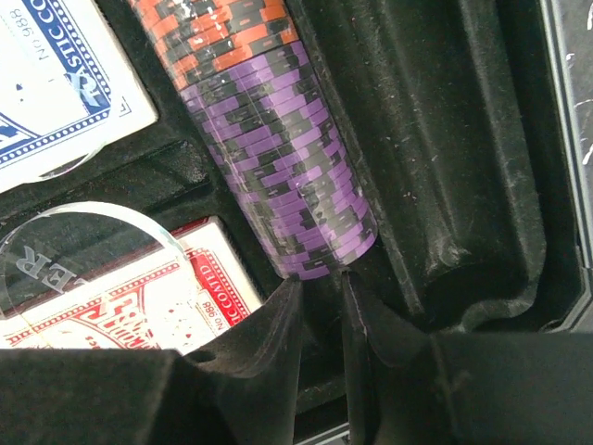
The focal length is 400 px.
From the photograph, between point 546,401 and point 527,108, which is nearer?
point 546,401

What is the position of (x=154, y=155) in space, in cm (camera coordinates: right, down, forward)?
(-4.7, -2.2, 13.9)

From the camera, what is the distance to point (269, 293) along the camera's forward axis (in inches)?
4.54

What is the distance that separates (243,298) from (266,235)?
1.27 inches

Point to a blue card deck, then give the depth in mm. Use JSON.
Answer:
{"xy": [18, 83], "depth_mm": 117}

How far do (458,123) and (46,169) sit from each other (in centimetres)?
13.6

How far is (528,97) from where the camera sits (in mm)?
119

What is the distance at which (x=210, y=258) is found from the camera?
0.14 metres

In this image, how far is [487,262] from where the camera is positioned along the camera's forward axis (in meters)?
0.16

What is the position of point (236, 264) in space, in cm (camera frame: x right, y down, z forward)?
(-2.1, 1.5, 14.2)

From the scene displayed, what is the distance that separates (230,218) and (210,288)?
2.6 centimetres

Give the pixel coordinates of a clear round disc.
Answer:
[73, 255]

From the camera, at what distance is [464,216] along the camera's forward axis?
0.16m

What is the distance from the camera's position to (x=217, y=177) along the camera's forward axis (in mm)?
137

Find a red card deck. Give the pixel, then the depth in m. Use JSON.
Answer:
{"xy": [212, 297], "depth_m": 0.145}

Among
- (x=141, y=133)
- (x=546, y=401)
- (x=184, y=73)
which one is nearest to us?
(x=546, y=401)

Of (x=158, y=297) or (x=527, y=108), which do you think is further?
(x=158, y=297)

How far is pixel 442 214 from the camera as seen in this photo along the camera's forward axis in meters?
0.16

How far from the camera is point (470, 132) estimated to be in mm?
139

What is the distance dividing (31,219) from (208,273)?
0.06 metres
